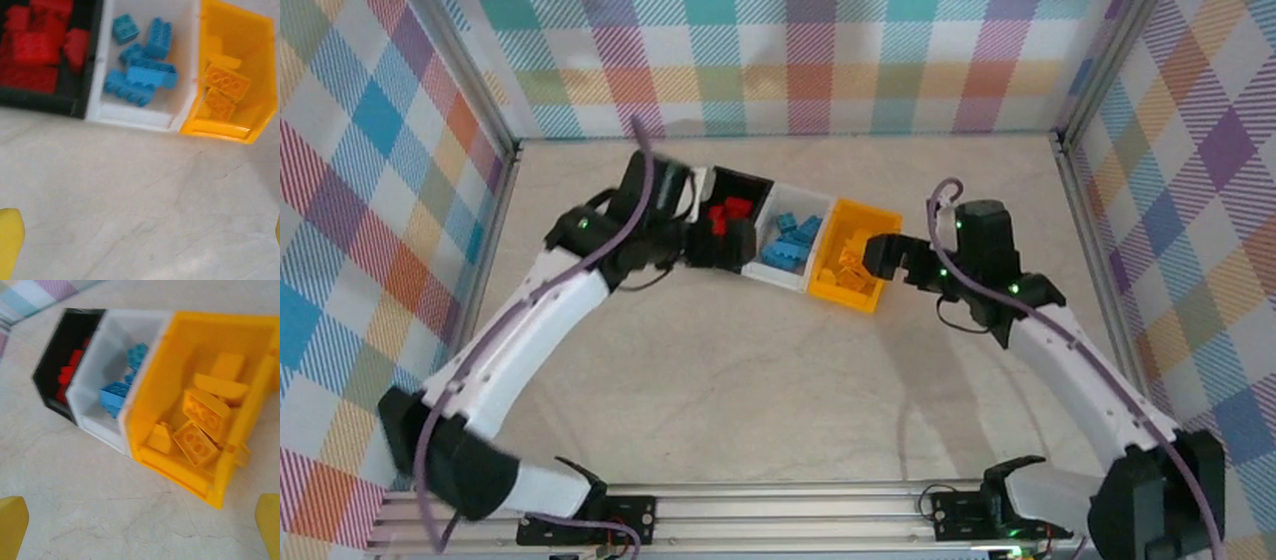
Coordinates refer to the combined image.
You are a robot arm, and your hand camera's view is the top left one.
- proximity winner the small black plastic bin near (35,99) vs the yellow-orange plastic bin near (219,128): the small black plastic bin
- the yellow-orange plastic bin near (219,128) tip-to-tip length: 18.1 centimeters
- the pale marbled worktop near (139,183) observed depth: 33.9 centimeters
